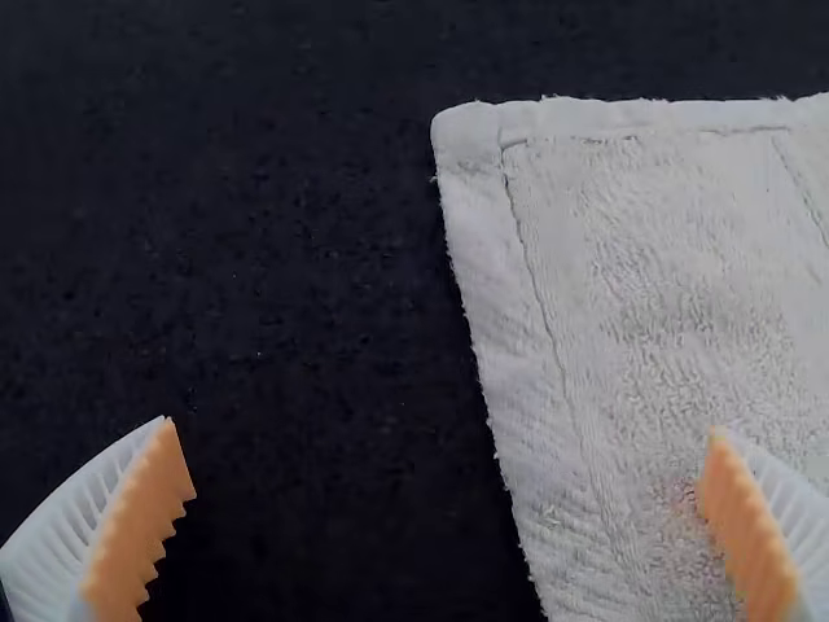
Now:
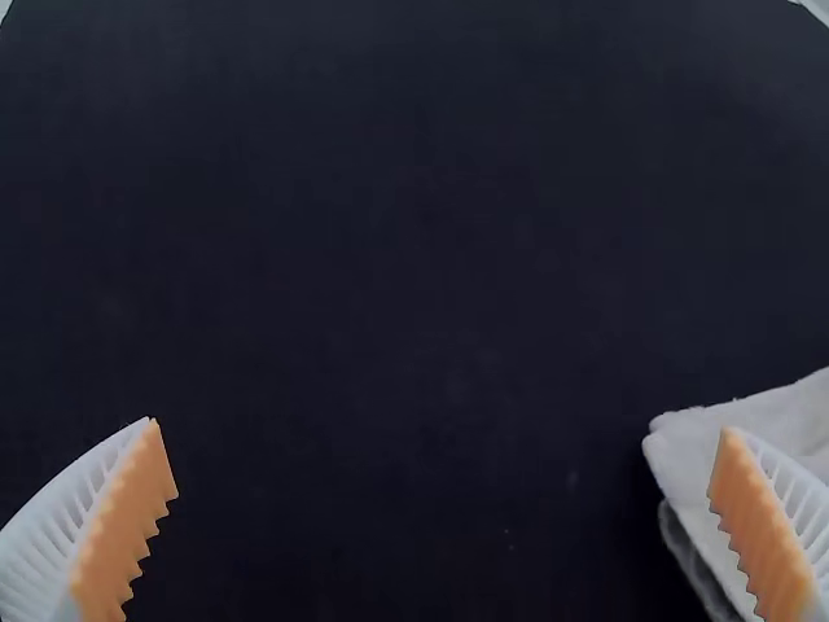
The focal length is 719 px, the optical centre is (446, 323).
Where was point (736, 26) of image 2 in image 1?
out of view
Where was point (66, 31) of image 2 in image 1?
out of view
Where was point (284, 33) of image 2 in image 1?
out of view
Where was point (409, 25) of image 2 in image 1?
out of view
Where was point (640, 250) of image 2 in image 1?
out of view
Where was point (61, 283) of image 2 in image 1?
out of view
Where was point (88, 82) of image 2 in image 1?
out of view
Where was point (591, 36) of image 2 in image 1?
out of view
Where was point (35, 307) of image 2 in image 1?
out of view
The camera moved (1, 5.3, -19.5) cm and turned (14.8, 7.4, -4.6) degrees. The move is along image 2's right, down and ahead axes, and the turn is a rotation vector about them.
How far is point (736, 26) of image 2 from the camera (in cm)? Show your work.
Match in image 1: out of view, so can't triangulate
Depth by eye: about 66.4 cm
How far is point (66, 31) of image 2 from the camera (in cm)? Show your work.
Match in image 1: out of view, so can't triangulate
Depth by eye: about 40.0 cm
